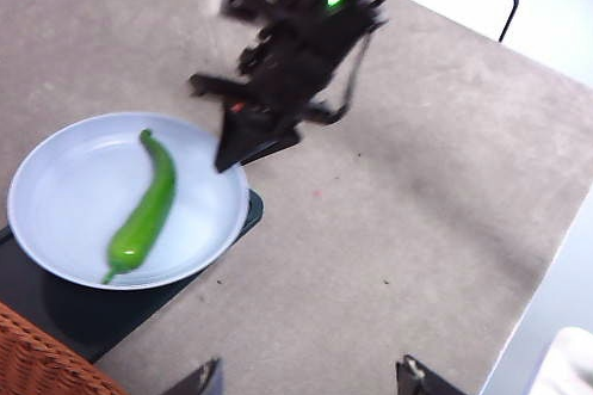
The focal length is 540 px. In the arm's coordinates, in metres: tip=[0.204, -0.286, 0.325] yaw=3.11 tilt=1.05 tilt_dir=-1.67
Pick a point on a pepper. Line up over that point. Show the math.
Pepper: pixel (146, 211)
Where the gripper would land: below the picture
Gap right in the picture ~ -0.127 m
Gap up in the picture ~ 0.303 m
Picture right, in the arm's axes = (cos(yaw), sin(yaw)) = (cos(3.11), sin(3.11)) = (-1.000, 0.032)
Picture up, in the arm's axes = (-sin(yaw), cos(yaw)) = (-0.032, -1.000)
Move = gap right * picture right + gap up * picture up = -0.127 * (-1.000, 0.032) + 0.303 * (-0.032, -1.000) = (0.117, -0.307) m
Goal = tip + move = (0.204, -0.286) + (0.117, -0.307) = (0.321, -0.593) m
Length of the move = sqrt(0.117**2 + (-0.307)**2) = 0.329 m
Lined up already (within 0.02 m)? 0.329 >= 0.02, so no
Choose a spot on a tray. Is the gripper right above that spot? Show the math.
Tray: pixel (54, 307)
Where the gripper would land: below the picture
Gap right in the picture ~ -0.189 m
Gap up in the picture ~ 0.207 m
Picture right, in the arm's axes = (cos(yaw), sin(yaw)) = (cos(3.11), sin(3.11)) = (-1.000, 0.032)
Picture up, in the arm's axes = (-sin(yaw), cos(yaw)) = (-0.032, -1.000)
Move = gap right * picture right + gap up * picture up = -0.189 * (-1.000, 0.032) + 0.207 * (-0.032, -1.000) = (0.182, -0.213) m
Goal = tip + move = (0.204, -0.286) + (0.182, -0.213) = (0.386, -0.499) m
Length of the move = sqrt(0.182**2 + (-0.213)**2) = 0.280 m
Lined up (within 0.02 m)? 0.280 >= 0.02, so no
